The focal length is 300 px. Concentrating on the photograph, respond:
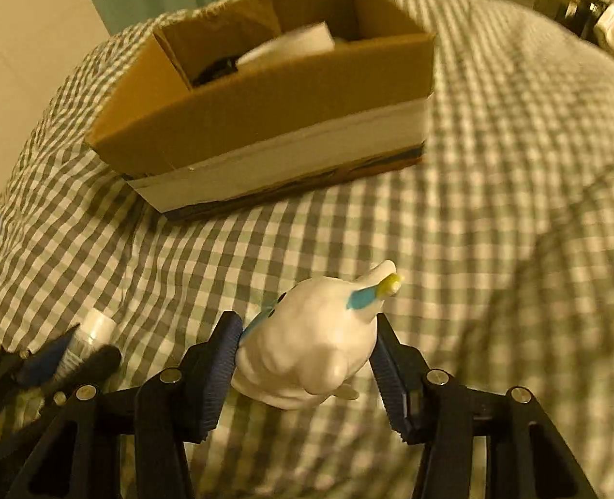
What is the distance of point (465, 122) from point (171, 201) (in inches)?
10.05

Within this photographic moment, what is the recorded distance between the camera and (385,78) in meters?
0.148

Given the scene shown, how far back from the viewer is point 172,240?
0.741 feet

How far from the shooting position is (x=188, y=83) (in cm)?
29.1

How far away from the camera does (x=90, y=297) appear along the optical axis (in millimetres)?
200

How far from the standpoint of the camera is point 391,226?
195mm

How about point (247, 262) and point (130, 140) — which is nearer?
point (130, 140)

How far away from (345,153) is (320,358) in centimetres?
15.1

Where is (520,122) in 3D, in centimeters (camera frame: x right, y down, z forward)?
(18.8, -11.0, 19.2)

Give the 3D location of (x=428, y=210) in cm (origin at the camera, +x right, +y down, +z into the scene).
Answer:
(8.6, -2.7, 19.5)

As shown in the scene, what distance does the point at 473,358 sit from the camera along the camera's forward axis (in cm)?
13.3

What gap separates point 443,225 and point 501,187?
58 mm

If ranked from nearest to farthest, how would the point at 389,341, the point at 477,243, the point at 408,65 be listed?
the point at 389,341, the point at 408,65, the point at 477,243

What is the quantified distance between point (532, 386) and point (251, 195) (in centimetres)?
21.8

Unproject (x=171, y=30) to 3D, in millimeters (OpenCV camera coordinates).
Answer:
(-148, -237, 230)

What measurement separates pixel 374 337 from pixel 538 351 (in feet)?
0.295

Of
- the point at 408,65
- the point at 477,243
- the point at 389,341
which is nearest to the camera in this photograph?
the point at 389,341

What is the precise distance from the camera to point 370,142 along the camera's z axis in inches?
7.53

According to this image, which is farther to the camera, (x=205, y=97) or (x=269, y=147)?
(x=269, y=147)

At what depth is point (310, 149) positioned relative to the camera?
191 mm

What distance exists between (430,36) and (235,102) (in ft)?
0.394

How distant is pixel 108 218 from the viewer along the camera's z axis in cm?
22.8

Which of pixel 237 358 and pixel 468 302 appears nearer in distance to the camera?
pixel 237 358
